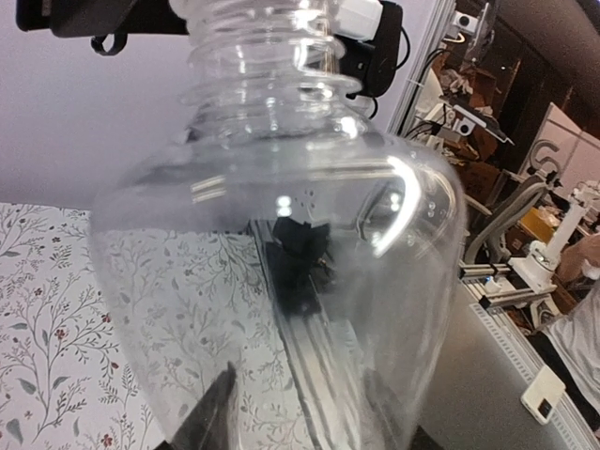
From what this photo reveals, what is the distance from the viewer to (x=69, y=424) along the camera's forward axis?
244 millimetres

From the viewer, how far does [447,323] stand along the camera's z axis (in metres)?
0.581

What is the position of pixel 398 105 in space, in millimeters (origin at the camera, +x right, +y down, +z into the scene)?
(226, -272, 675)

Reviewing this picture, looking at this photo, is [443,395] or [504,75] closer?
[443,395]

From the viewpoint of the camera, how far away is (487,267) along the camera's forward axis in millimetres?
790

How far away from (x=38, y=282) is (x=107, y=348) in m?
0.171

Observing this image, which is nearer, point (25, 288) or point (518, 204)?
point (25, 288)

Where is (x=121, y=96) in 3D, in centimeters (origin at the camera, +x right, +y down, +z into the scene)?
(-33.6, -24.2, 50.6)

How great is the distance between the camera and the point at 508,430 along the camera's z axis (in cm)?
37.9

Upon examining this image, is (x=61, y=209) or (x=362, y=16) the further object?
(x=61, y=209)

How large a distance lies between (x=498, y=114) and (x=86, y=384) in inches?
188.26

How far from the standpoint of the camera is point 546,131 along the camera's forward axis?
8.108 feet

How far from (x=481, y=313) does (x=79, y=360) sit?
77.0 centimetres

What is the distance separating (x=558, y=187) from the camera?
2.569 m

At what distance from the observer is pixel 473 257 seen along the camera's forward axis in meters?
1.309

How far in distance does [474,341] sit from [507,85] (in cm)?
432.9

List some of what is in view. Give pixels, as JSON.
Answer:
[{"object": "plain bottle", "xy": [281, 262]}]

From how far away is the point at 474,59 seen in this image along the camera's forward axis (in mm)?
596
